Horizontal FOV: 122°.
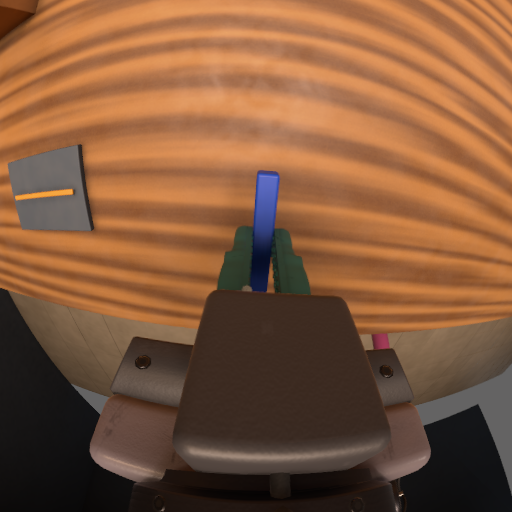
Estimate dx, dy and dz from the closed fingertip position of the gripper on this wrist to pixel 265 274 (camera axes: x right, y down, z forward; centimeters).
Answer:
(0.2, 2.6, 0.5)

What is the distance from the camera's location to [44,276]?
33.4cm

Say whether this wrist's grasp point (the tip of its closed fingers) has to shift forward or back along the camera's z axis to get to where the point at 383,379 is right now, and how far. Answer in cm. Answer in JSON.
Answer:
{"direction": "back", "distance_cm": 11.5}

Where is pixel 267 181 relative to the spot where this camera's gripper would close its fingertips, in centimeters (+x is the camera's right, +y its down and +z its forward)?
(0.2, -3.2, -2.9)

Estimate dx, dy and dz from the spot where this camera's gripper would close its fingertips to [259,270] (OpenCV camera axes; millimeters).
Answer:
(-2, 23, 3)

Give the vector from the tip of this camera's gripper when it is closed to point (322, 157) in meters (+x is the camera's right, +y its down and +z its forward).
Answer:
(0.067, -0.094, 0.069)

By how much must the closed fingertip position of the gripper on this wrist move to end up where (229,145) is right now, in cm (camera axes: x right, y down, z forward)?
(-3.2, -10.4, 6.5)

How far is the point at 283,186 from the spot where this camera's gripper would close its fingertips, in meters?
0.11

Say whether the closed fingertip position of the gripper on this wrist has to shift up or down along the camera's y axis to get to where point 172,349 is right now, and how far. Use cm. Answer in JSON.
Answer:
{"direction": "down", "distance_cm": 3.8}

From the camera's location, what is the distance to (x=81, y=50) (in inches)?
6.22

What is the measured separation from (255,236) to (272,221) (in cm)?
1.5

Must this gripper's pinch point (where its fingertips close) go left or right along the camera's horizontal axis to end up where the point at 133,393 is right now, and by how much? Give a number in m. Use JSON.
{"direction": "left", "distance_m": 0.034}

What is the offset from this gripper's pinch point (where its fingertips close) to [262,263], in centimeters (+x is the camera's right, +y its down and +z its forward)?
(0.0, 1.8, 0.0)

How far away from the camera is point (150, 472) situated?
0.099 ft

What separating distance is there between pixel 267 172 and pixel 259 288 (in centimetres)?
8.5

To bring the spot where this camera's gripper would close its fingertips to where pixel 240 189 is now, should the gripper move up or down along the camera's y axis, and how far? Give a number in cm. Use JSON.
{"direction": "up", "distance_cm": 6.1}

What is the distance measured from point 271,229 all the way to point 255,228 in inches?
0.41

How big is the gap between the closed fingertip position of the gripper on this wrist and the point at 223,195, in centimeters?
11.6

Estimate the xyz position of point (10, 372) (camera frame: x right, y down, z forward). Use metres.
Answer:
(-2.860, 1.357, 1.476)

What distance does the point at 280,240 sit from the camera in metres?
0.15
